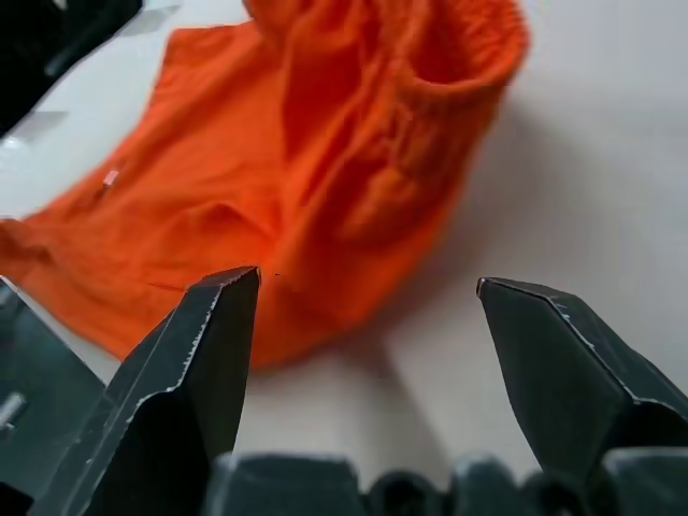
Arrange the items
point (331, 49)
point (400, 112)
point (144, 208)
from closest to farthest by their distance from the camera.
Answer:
point (400, 112) → point (331, 49) → point (144, 208)

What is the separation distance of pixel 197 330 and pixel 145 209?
209 millimetres

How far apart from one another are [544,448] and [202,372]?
6.1 cm

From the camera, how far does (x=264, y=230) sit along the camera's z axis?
189mm

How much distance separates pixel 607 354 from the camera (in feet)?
0.21

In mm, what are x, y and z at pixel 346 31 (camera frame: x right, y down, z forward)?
(3, -89, 167)

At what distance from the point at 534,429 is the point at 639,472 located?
0.090ft

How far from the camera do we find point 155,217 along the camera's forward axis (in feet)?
0.79

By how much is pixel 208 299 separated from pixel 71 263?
0.23 m

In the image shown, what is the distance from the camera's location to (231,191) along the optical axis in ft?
0.71

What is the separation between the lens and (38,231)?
303 mm

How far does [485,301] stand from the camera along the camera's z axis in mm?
102

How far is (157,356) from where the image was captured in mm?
61

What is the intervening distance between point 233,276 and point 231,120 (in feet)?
0.69

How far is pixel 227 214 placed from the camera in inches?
8.10

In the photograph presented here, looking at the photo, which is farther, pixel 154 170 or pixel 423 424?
pixel 154 170

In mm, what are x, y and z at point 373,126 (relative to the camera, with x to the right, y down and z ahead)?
(10, -38, 122)

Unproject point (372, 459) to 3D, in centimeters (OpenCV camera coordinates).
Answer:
(1.0, 6.0, 12.6)

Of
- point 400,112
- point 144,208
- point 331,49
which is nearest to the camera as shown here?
point 400,112

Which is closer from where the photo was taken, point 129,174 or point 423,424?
point 423,424

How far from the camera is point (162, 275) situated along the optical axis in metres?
0.21

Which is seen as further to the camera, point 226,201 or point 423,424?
point 226,201

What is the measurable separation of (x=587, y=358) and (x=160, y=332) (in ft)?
0.21
